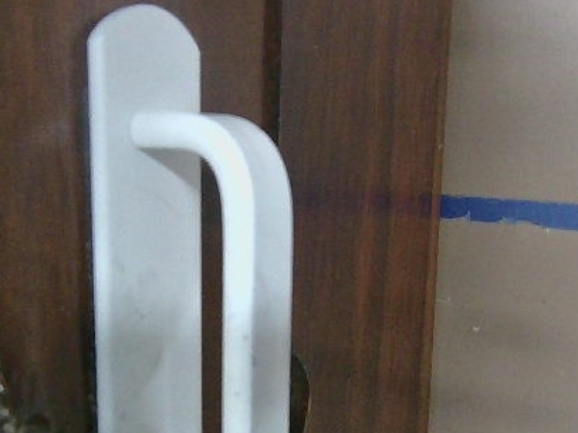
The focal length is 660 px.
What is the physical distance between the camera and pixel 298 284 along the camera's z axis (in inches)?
7.57

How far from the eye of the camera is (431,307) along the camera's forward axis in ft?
0.889

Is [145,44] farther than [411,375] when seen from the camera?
No

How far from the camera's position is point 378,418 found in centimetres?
24.1

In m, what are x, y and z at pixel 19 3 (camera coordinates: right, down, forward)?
(-0.047, -0.037, 0.117)

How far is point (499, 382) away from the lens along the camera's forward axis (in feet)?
0.858

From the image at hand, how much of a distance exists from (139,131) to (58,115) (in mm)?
16

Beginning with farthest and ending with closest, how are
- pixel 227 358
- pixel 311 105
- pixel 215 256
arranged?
pixel 311 105 → pixel 215 256 → pixel 227 358

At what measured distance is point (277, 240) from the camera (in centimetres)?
12.5

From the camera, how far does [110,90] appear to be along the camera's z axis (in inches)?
5.08

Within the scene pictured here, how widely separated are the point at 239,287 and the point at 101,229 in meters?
0.031

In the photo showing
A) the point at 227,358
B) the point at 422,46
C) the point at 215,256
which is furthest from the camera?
the point at 422,46

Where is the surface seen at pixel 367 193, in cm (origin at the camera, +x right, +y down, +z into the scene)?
(2.6, -0.7, 22.0)

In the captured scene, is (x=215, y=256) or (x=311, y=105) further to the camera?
(x=311, y=105)

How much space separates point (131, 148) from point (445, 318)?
0.179m

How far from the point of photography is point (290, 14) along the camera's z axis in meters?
0.179

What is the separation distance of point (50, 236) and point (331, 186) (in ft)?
0.321

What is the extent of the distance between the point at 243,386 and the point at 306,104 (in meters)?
0.093

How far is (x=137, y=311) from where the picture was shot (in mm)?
137

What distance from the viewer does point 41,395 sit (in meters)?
0.125

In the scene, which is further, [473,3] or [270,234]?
[473,3]

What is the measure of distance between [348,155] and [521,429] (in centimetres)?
13.5

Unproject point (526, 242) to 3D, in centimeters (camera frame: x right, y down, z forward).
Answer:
(9.0, 1.0, 25.3)
